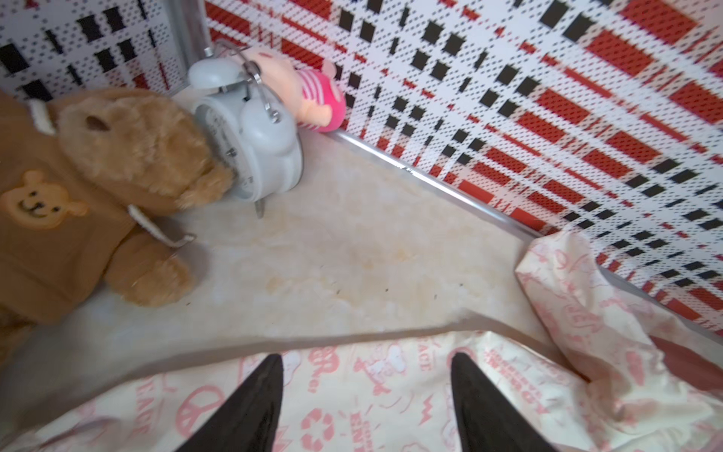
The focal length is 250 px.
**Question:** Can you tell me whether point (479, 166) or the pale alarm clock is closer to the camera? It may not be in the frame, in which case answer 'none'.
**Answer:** pale alarm clock

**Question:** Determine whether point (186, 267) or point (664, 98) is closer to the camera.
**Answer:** point (186, 267)

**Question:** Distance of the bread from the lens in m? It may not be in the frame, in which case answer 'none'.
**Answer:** none

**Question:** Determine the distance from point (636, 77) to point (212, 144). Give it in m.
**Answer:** 0.487

